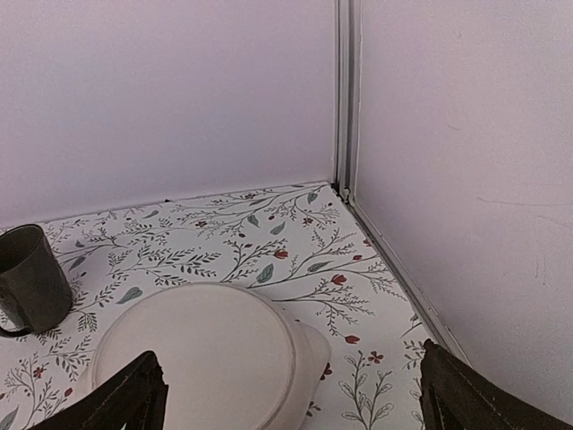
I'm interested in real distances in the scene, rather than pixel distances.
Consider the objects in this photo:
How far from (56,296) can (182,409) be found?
0.623ft

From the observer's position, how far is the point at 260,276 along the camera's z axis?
313mm

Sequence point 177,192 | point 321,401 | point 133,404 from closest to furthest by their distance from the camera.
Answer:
point 133,404 → point 321,401 → point 177,192

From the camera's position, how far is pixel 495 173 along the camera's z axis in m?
0.20

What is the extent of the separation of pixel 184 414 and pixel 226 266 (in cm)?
18.1

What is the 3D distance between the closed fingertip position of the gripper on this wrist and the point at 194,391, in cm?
12.5

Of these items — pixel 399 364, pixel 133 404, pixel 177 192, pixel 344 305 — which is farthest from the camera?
pixel 177 192

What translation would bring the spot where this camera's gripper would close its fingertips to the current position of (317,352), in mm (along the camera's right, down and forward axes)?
(23, 60, 134)

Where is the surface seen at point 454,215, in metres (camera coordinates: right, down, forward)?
(0.160, 0.002, 0.263)

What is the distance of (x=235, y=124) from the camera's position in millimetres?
451

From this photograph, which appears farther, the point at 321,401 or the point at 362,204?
the point at 362,204

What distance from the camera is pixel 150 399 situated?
82 millimetres

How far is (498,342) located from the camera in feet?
0.66

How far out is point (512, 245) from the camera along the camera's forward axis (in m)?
0.19

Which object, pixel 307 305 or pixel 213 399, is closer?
pixel 213 399

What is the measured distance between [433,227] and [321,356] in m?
0.18

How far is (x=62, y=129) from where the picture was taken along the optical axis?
1.266ft

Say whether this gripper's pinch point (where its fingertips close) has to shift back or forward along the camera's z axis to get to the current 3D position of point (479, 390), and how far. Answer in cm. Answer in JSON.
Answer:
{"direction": "back", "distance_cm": 3.4}

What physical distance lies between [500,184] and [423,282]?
162 millimetres

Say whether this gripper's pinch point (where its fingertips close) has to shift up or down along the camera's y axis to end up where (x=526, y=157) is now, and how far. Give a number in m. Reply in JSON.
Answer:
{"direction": "up", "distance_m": 0.092}

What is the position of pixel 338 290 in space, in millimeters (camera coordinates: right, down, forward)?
(50, 76, 291)

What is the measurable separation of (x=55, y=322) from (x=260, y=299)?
0.22 metres

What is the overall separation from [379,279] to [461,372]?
0.777ft

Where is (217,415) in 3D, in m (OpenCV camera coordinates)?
(-0.045, 0.128, 0.161)

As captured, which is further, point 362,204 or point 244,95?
point 362,204

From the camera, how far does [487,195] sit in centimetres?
21.5

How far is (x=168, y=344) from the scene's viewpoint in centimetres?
20.8
